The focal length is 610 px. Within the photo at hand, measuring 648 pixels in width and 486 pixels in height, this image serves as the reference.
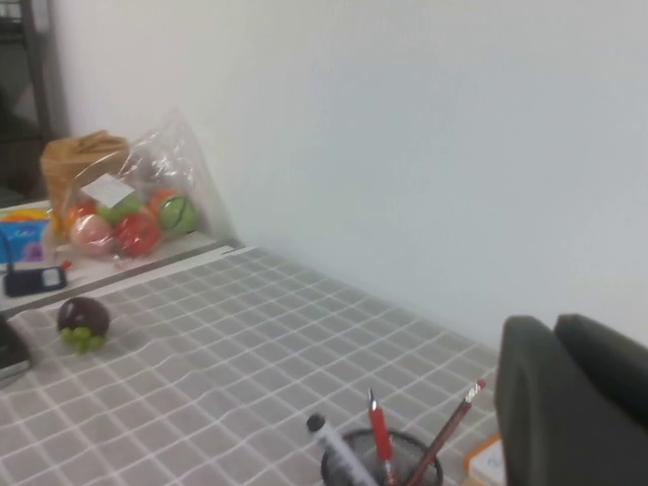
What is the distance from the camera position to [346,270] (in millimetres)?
903

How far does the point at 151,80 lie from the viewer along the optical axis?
3.750 feet

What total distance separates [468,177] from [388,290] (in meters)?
0.21

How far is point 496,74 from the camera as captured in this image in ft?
2.13

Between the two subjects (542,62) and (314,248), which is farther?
(314,248)

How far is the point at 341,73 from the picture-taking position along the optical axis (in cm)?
80.3

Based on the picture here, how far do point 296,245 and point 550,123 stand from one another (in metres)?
0.46

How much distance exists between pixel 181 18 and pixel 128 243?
1.260ft

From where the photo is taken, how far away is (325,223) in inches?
35.74

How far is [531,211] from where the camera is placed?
0.66 metres

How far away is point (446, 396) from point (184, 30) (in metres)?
0.73

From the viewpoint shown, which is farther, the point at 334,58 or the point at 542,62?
the point at 334,58

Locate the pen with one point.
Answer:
(451,426)

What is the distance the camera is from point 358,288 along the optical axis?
35.21 inches

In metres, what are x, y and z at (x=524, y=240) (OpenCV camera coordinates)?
(0.230, -0.010, 0.676)

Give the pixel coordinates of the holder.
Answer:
(380, 461)

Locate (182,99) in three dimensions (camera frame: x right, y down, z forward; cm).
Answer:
(-23.5, -26.6, 108.6)

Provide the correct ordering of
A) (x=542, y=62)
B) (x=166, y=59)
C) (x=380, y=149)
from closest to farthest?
(x=542, y=62) → (x=380, y=149) → (x=166, y=59)

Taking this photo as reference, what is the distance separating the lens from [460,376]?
2.289 feet
